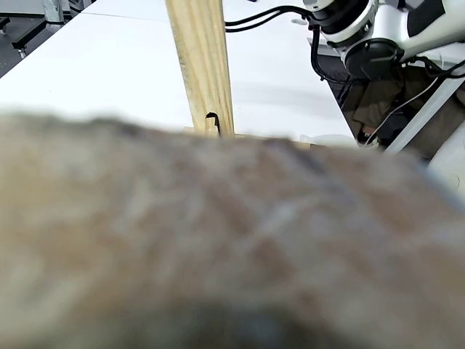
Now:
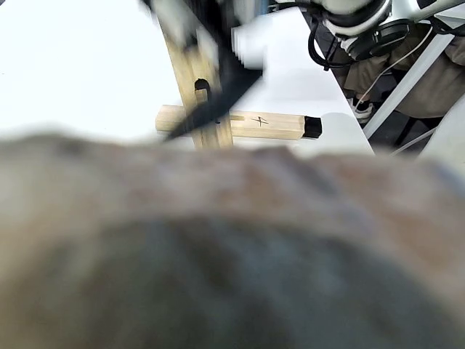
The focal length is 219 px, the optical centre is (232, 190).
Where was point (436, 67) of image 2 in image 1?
[447, 109]
